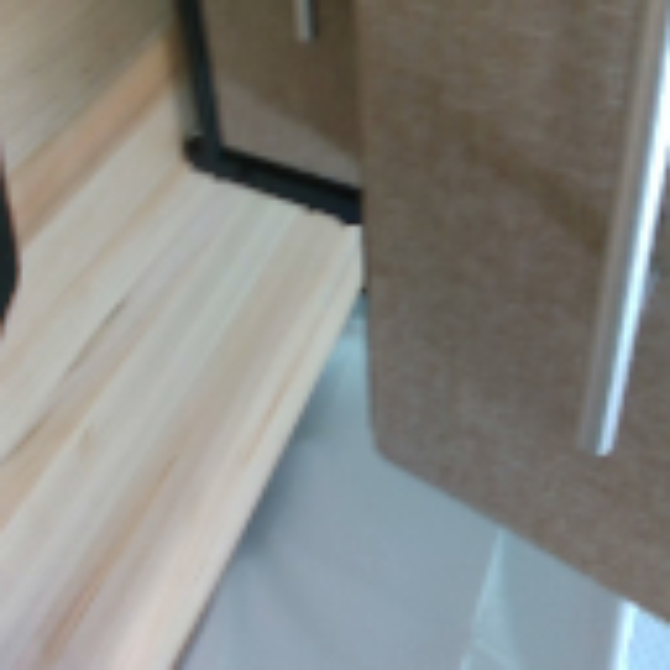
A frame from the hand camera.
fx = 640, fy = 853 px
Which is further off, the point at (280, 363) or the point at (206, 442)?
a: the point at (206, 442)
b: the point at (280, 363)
b
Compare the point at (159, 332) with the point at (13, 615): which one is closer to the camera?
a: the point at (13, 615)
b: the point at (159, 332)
a
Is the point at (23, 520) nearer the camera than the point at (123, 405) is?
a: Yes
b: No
a
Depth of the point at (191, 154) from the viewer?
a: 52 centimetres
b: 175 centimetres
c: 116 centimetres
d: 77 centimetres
a
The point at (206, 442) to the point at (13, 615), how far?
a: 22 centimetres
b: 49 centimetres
a
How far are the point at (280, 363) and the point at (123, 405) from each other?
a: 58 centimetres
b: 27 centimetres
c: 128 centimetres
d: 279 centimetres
b
